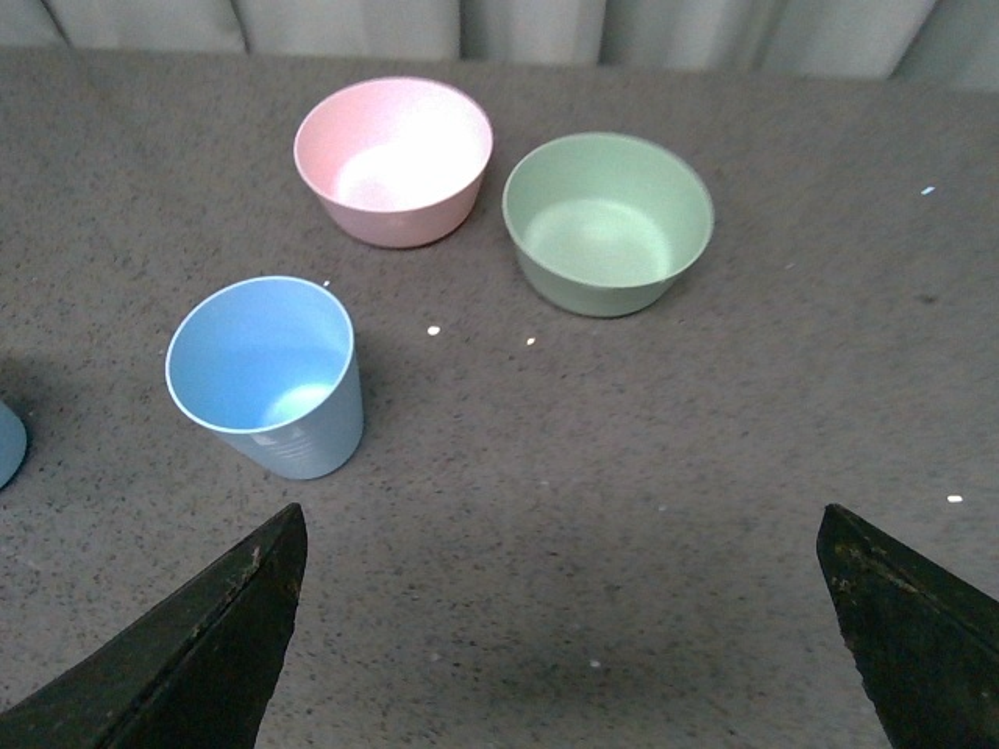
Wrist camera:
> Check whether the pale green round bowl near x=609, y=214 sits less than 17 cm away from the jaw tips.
no
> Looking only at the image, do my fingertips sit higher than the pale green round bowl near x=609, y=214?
No.
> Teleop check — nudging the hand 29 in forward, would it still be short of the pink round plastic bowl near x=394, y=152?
no
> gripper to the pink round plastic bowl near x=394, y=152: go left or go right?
Hmm, left.
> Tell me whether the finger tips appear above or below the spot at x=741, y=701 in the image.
The finger tips appear above the spot at x=741, y=701 in the image.
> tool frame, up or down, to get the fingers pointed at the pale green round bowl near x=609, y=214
Shift down.
